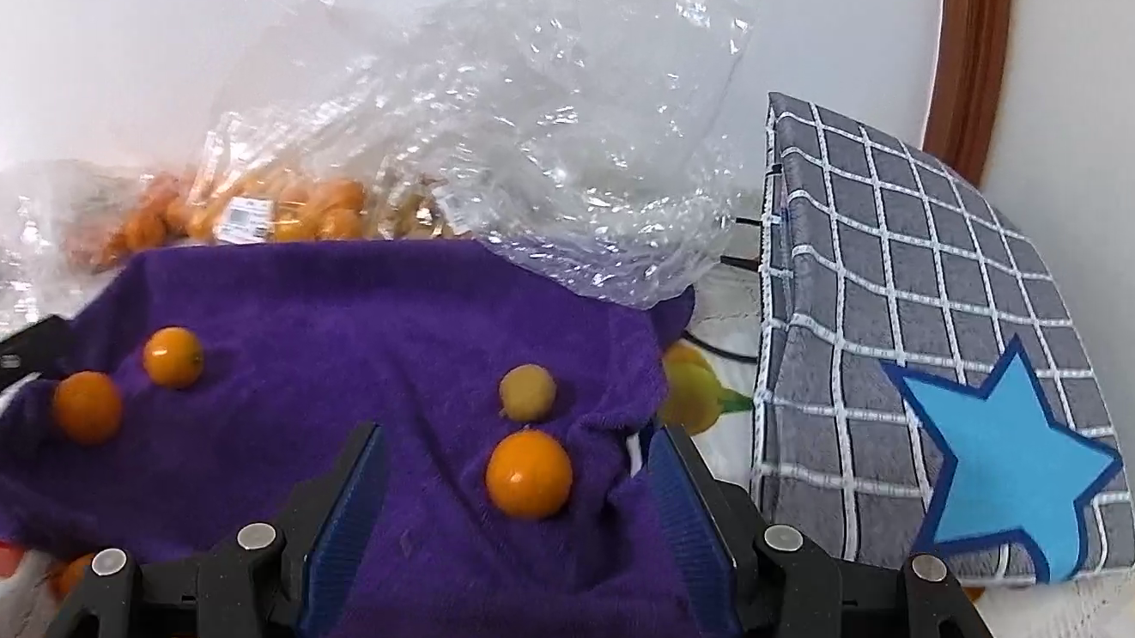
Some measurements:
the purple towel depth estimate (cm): 28.2
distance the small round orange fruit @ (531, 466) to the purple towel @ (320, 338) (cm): 15.7
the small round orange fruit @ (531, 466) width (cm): 3.2
